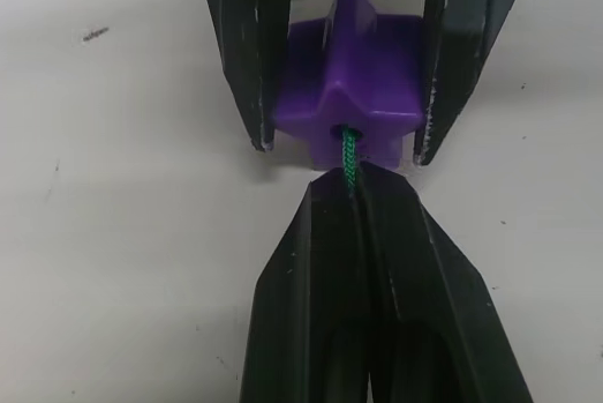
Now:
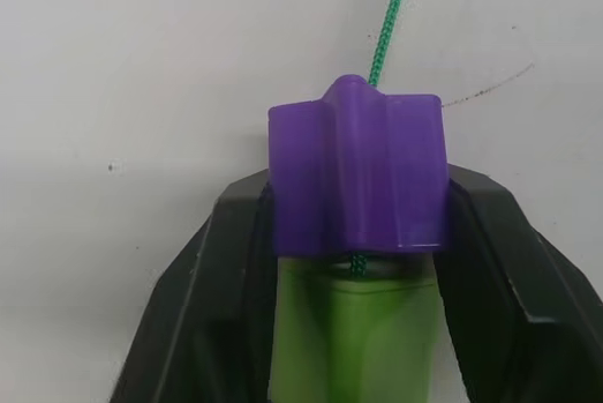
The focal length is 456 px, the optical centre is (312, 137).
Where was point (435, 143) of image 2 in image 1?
moved
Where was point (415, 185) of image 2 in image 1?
moved
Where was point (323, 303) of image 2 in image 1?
moved
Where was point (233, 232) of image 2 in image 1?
on the gripper
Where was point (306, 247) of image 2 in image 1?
moved
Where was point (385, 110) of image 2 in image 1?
moved
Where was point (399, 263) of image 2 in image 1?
moved
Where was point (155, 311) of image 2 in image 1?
on the gripper
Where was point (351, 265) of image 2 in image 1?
moved
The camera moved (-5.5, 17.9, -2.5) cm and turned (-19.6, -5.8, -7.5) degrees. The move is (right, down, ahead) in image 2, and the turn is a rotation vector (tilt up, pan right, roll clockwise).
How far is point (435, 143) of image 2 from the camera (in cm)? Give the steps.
Same point in image 1: it moved, so can't triangulate
Estimated depth ≈ 8.2 cm
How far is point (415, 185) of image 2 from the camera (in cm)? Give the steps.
Same point in image 1: it moved, so can't triangulate
Estimated depth ≈ 7.9 cm
